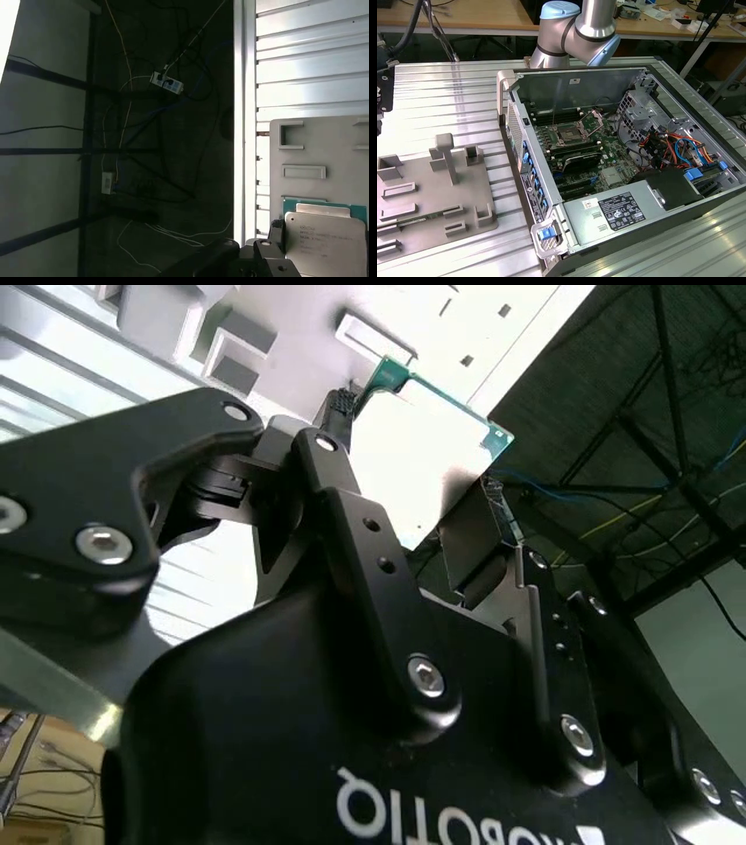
Input: For the cpu at (x=437, y=430) and the spot at (x=516, y=700), which is farther from the camera? Use a full sentence.
Output: Of the cpu at (x=437, y=430) and the spot at (x=516, y=700), the one with the larger depth is the cpu at (x=437, y=430).
Input: For the spot at (x=514, y=571) and the spot at (x=91, y=479), which is farther from the camera? Use a full sentence.
Output: Of the spot at (x=514, y=571) and the spot at (x=91, y=479), the one with the larger depth is the spot at (x=514, y=571).
Input: For the spot at (x=676, y=790) and the spot at (x=690, y=392), which is farther from the camera? Use a full sentence.
Output: Of the spot at (x=676, y=790) and the spot at (x=690, y=392), the one with the larger depth is the spot at (x=690, y=392).
Input: For the spot at (x=142, y=594) and the spot at (x=496, y=577), which is farther from the camera? Use a full sentence.
Output: Of the spot at (x=142, y=594) and the spot at (x=496, y=577), the one with the larger depth is the spot at (x=496, y=577).
